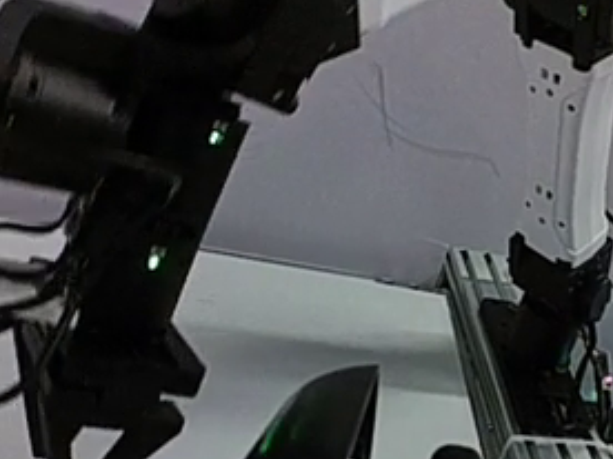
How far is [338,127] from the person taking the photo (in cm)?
77.7

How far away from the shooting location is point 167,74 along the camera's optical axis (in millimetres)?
279

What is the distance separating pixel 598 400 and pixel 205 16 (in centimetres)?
52.4

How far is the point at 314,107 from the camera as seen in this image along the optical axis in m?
0.768

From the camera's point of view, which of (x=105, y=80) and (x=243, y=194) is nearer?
(x=105, y=80)

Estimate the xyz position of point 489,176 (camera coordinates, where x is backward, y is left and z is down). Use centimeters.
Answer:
(-80.3, -19.7, -6.0)

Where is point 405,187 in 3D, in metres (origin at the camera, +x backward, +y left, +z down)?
(-0.805, -0.105, -0.045)

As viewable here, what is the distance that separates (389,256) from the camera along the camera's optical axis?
0.838 metres

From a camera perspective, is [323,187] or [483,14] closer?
[483,14]

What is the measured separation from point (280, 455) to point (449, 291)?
0.745 meters

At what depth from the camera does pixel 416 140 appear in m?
0.784

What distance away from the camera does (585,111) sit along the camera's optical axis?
0.467m

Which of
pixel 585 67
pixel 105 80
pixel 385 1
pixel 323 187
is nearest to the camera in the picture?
pixel 105 80

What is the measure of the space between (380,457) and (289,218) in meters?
0.326

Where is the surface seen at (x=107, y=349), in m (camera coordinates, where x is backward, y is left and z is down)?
(-0.317, 0.086, 0.049)

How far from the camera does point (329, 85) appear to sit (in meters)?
0.759

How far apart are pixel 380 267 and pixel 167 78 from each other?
590 mm

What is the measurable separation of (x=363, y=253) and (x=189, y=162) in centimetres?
54.7

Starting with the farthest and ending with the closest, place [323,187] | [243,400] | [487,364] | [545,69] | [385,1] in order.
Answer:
1. [323,187]
2. [487,364]
3. [243,400]
4. [545,69]
5. [385,1]

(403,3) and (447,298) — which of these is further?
(447,298)

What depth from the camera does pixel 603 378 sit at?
655 mm

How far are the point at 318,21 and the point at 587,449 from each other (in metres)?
0.463

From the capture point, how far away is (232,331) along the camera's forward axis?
67.2 centimetres
